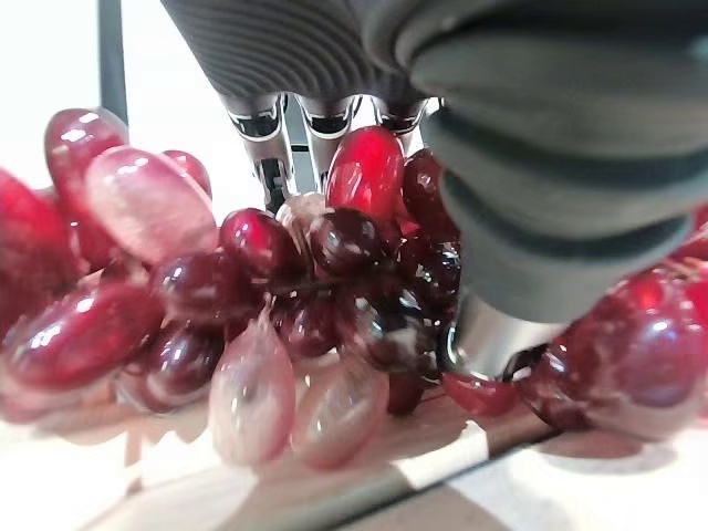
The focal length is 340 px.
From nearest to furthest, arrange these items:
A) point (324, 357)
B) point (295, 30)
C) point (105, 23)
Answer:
point (295, 30) < point (324, 357) < point (105, 23)

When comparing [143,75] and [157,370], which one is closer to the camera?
[157,370]

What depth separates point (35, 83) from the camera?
0.14 meters

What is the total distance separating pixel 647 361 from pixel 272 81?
105 millimetres

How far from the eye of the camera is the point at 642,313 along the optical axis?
7.3cm

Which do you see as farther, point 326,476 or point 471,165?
point 326,476

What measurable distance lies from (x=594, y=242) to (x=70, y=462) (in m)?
0.11

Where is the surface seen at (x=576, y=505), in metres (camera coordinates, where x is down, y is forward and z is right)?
(0.042, 0.067, 0.041)

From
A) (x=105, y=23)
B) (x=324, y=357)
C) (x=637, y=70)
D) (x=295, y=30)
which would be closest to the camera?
(x=637, y=70)

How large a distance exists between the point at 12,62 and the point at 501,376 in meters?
0.21

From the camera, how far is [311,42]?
0.07 meters

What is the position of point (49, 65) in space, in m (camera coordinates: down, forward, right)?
(-0.089, 0.139, -0.125)

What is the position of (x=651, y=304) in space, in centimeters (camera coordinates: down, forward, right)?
(0.4, 7.4, 6.1)

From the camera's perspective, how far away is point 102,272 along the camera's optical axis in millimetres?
90

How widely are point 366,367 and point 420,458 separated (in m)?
0.03

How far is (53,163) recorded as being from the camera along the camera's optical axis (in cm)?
8.9

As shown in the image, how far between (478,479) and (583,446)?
0.03 m

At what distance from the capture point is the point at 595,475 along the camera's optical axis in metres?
0.07

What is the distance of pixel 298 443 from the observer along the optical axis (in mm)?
82

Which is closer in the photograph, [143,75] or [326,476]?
[326,476]

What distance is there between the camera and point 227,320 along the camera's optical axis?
0.09m

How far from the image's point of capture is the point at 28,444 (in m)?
0.08
